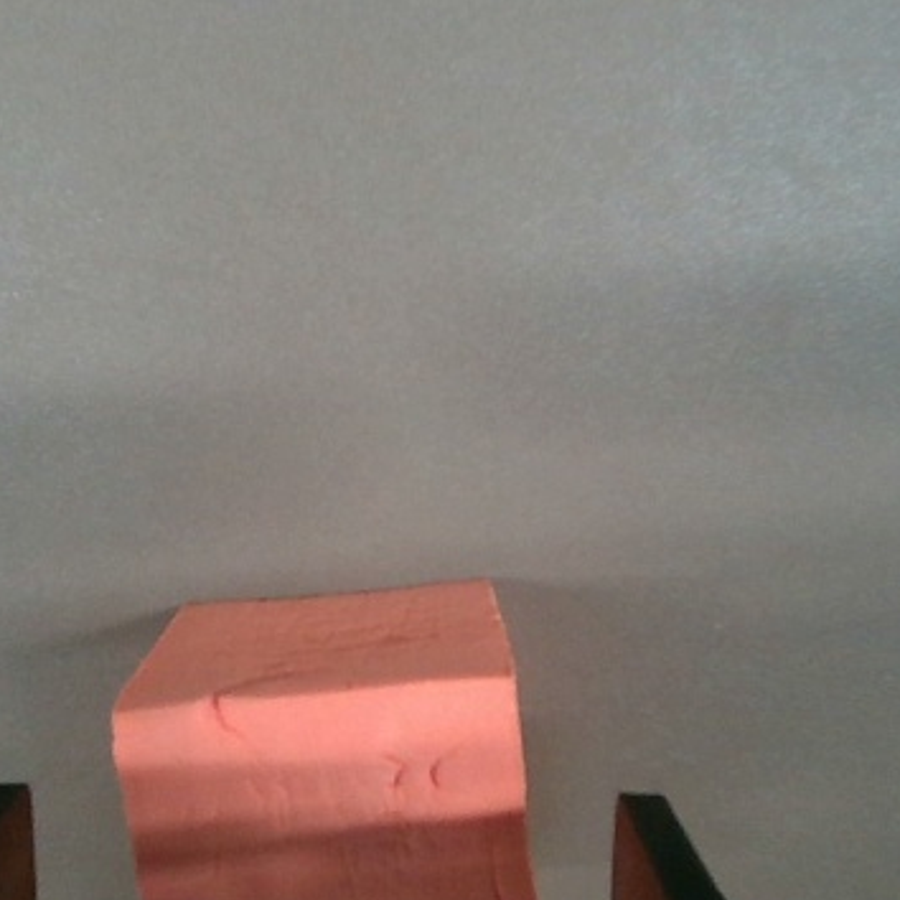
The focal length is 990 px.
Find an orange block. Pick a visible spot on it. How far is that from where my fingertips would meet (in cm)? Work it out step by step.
Where the fingertips would meet: at (324, 848), depth ≈ 16.4 cm
Orange block: at (331, 850), depth ≈ 14.1 cm
Ahead = object depth - fingertip depth = 14.1 - 16.4 = -2.3 cm
Right of the fingertips ≈ 0.2 cm
Down from the fingertips ≈ -0.8 cm
Total distance = √(ahead² + right² + down²) = √((-2.3)² + 0.2² + (-0.8)²) = 2.4 cm
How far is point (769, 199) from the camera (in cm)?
18.2
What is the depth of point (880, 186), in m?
0.181
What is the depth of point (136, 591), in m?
0.196
